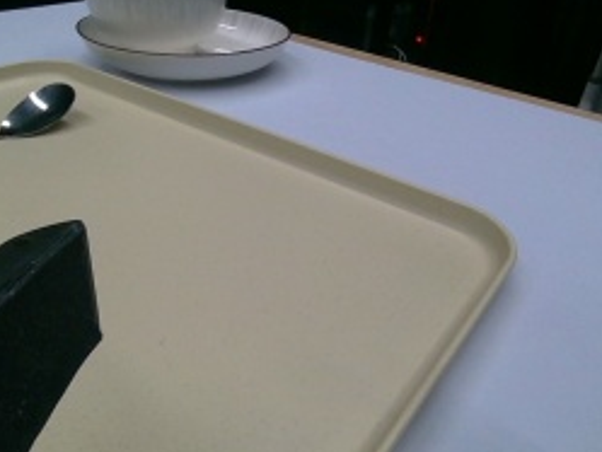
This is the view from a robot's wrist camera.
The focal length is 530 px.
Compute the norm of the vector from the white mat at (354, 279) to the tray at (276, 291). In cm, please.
roughly 3.3 cm
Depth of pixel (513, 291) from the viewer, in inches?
roughly 8.9 in
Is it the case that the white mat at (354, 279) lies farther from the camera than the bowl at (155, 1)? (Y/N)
N
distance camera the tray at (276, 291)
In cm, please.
roughly 21.2 cm
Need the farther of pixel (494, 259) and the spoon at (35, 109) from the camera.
the spoon at (35, 109)
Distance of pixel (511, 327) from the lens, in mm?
roughly 208 mm
